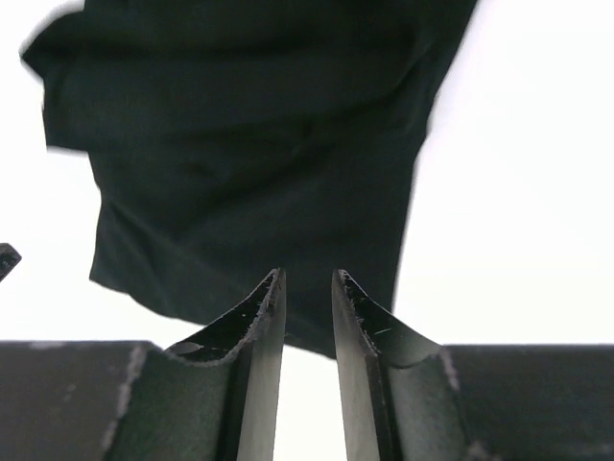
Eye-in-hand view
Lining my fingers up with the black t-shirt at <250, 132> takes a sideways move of 29 millimeters to the left.
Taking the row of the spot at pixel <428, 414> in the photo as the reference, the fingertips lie above it.
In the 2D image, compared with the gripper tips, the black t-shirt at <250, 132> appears higher.
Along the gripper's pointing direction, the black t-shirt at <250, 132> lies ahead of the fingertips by 87 millimeters.
